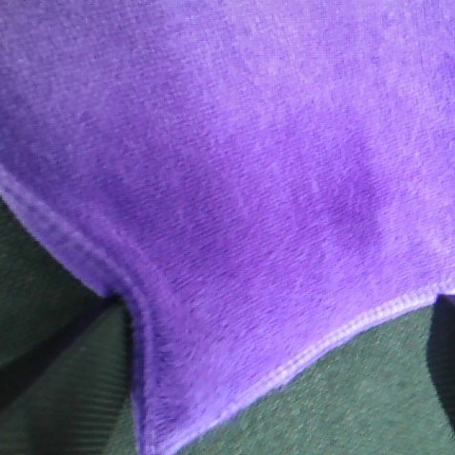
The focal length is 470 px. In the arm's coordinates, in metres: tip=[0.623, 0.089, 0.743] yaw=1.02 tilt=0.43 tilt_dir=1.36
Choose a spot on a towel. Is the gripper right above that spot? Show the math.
Towel: at (275, 172)
Where the gripper would land: (262, 310)
Offset right in the picture ≈ 0.003 m
Offset up in the picture ≈ 0.039 m
Picture right, in the arm's axes = (cos(yaw), sin(yaw)) = (cos(1.02), sin(1.02)) = (0.523, 0.852)
Picture up, in the arm's axes = (-sin(yaw), cos(yaw)) = (-0.852, 0.523)
Move = offset right × picture right + offset up × picture up = 0.003 × (0.523, 0.852) + 0.039 × (-0.852, 0.523) = (-0.032, 0.023) m
Target = tip + move = (0.623, 0.089) + (-0.032, 0.023) = (0.591, 0.112) m
Length of the move = √((-0.032)² + 0.023²) = 0.039 m
Lined up (within 0.02 m)? 0.039 ≥ 0.02, so no
